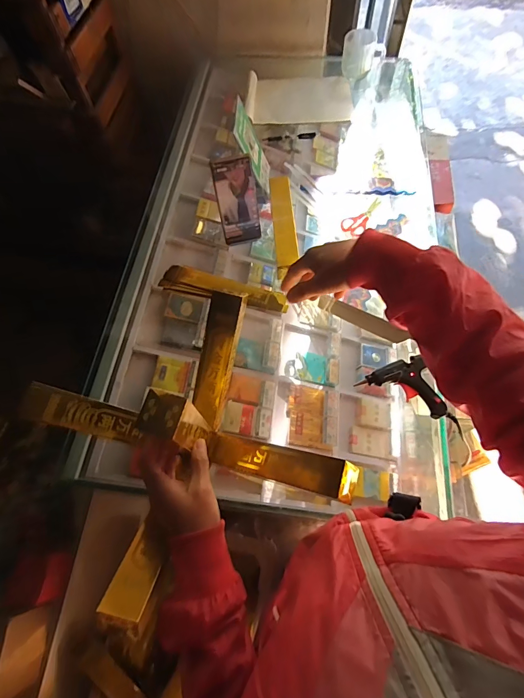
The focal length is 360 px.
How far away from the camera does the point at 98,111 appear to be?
0.94 meters

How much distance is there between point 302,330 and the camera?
2.561ft

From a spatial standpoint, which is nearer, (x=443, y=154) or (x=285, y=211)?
(x=285, y=211)

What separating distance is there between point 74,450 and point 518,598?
0.58 metres

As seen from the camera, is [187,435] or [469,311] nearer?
[469,311]

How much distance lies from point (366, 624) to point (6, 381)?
1.39 meters

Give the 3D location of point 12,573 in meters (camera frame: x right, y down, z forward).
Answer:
(-0.483, 0.437, 0.694)

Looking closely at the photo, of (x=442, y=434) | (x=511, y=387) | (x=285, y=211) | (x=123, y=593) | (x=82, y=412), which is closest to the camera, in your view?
(x=511, y=387)

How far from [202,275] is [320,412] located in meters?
0.36

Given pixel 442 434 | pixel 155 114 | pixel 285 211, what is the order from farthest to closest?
pixel 155 114 → pixel 285 211 → pixel 442 434

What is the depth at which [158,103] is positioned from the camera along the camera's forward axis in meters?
1.10

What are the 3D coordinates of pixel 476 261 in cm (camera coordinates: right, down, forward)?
(92.0, -37.4, 153.2)

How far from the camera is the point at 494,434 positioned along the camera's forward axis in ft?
1.04

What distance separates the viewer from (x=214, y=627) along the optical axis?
0.33m

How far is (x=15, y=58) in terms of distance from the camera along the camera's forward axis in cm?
85.5

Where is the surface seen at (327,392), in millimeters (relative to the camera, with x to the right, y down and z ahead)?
(132, 88, 726)

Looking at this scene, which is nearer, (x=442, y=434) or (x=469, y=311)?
(x=469, y=311)

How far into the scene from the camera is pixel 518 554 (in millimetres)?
212

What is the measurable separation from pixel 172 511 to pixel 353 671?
9.00 inches

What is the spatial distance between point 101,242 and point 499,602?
5.406 feet

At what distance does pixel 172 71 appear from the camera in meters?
1.04

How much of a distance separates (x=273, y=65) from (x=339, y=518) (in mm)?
1166

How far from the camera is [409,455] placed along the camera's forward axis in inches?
28.12
